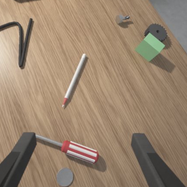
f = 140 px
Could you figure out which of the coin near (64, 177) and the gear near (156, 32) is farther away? The gear is farther.
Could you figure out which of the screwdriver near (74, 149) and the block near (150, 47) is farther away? The block is farther.
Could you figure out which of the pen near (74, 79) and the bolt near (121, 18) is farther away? The bolt is farther.
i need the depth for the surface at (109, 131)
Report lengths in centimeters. Roughly 25.0 centimeters.
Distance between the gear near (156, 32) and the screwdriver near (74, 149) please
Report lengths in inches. Approximately 12.6 inches.
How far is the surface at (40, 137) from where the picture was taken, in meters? About 0.209 meters.
